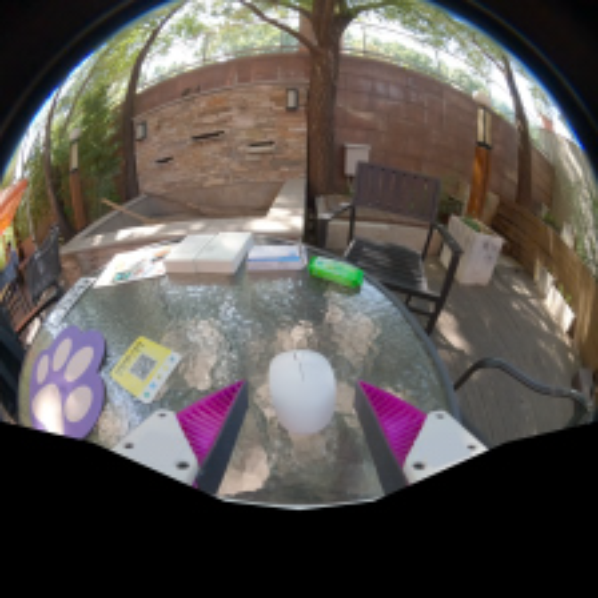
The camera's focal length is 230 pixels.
Input: Give your best guess for how wide the white computer mouse is. A rough figure will do. Reply in plain English.
Output: I'd estimate 58 millimetres.
